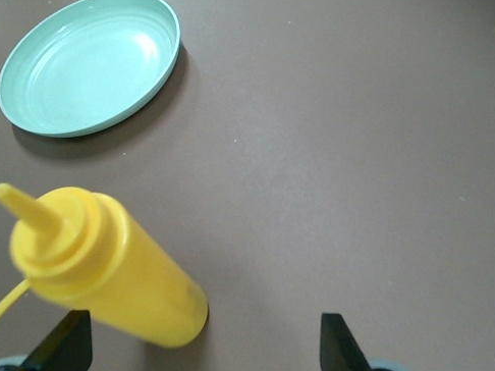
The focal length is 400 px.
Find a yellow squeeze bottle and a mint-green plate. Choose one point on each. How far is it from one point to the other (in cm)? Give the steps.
Yellow squeeze bottle: at (106, 274), depth ≈ 15.1 cm
Mint-green plate: at (91, 60), depth ≈ 42.5 cm
Offset in the image plane ≈ 19.6 cm
Depth offset = 42.5 − 15.1 = 27.4 cm
Total distance = √(offset in the image plane² + depth offset²) = √(19.6² + 27.4²) = 33.7 cm
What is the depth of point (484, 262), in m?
0.251
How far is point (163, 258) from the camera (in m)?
0.202
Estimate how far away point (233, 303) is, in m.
0.271
